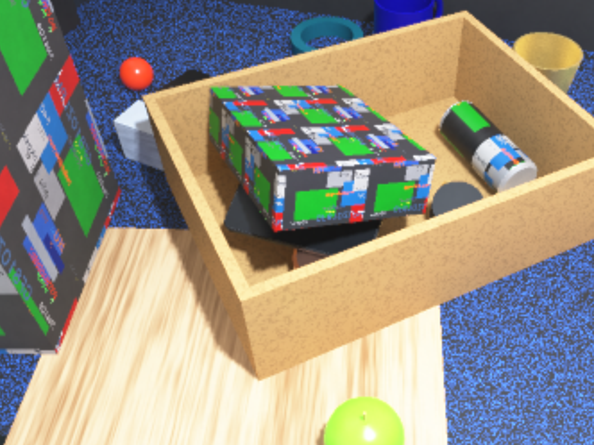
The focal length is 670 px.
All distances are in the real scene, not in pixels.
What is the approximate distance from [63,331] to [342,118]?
1.113ft

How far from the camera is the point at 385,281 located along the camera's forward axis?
585 mm

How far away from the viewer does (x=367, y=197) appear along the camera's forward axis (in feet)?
1.98

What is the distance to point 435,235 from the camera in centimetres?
56.9

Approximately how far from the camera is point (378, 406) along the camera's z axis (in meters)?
0.52

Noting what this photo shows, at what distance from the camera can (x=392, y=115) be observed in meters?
0.86

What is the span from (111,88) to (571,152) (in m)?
0.61

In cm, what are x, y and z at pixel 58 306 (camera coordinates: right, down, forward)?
(-21.9, 7.9, 64.8)

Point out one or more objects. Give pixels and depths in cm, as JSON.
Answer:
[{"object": "can", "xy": [485, 147], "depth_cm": 73.5}]

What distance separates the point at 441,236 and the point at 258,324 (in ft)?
0.57

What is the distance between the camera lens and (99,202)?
0.74 m

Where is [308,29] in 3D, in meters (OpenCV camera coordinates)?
(0.020, -0.284, 0.995)

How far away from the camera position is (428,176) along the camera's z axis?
61.8 centimetres

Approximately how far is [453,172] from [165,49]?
18.96 inches

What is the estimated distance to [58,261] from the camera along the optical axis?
25.50 inches
